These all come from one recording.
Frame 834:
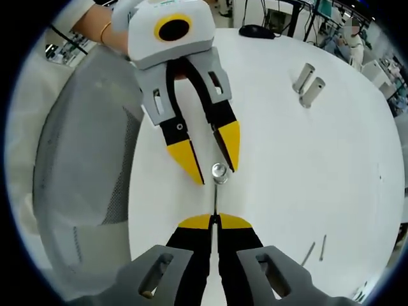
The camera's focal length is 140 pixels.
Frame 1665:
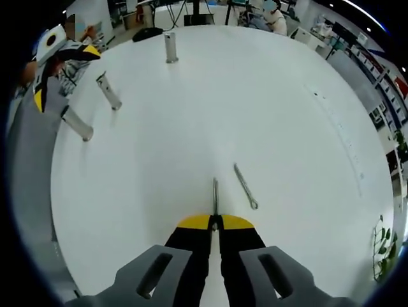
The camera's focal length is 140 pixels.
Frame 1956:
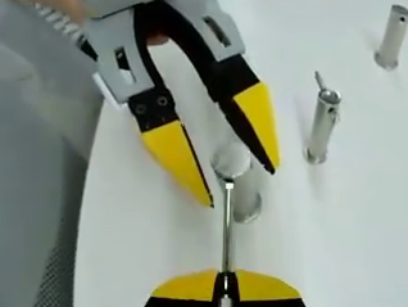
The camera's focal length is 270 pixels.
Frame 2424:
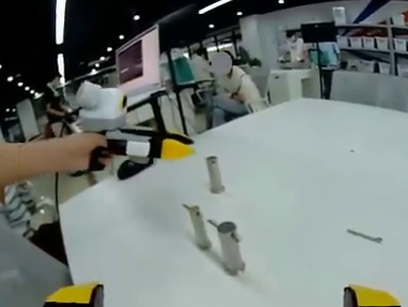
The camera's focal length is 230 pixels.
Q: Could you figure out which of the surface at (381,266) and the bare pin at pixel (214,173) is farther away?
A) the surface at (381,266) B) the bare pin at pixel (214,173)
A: B
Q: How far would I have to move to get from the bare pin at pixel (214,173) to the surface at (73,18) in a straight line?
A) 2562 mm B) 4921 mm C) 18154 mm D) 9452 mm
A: B
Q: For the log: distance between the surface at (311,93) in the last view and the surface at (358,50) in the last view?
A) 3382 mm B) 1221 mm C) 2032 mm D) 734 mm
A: C
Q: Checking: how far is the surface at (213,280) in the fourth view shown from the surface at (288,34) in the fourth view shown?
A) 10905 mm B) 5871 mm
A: B
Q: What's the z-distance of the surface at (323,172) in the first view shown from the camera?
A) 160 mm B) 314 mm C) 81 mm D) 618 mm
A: A
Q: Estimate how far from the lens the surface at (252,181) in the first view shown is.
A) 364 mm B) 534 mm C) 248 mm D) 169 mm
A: D
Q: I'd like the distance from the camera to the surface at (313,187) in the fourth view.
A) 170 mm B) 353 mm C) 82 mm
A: B
